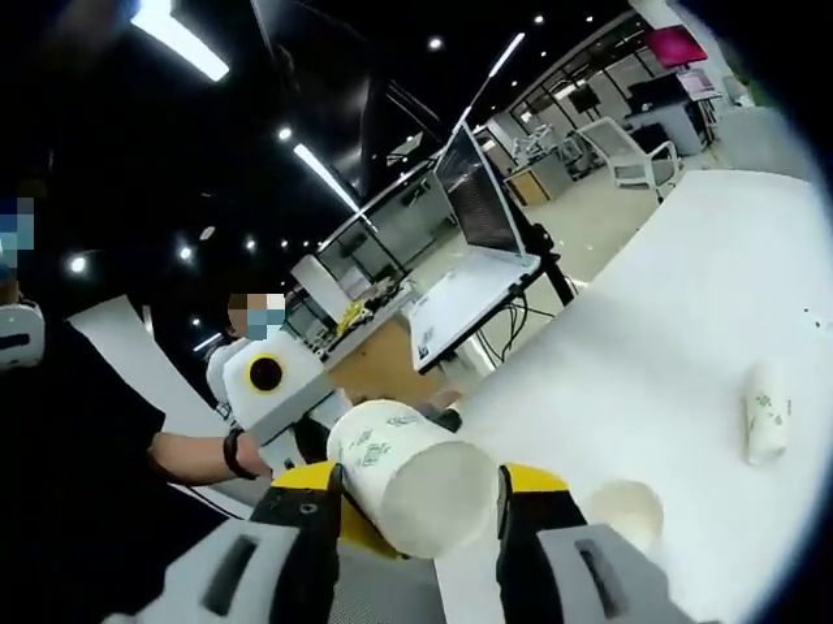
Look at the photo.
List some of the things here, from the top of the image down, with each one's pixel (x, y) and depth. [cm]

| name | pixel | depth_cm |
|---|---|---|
| black monitor | [477, 200] | 44.9 |
| laptop | [496, 260] | 51.2 |
| black wristband | [231, 442] | 22.6 |

